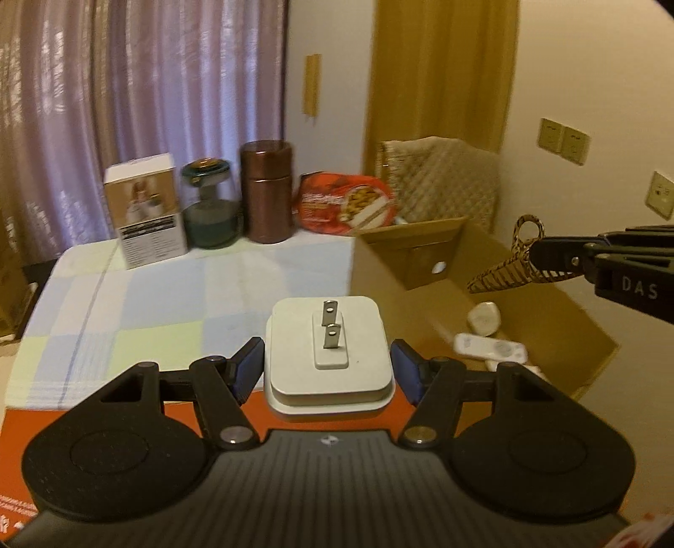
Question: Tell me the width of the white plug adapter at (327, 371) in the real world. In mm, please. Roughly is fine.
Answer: 55 mm

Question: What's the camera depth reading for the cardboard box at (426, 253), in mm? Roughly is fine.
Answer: 493 mm

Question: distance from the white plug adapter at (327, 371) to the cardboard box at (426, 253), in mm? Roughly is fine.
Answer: 403 mm

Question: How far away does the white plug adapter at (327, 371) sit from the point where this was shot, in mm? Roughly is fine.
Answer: 127 mm

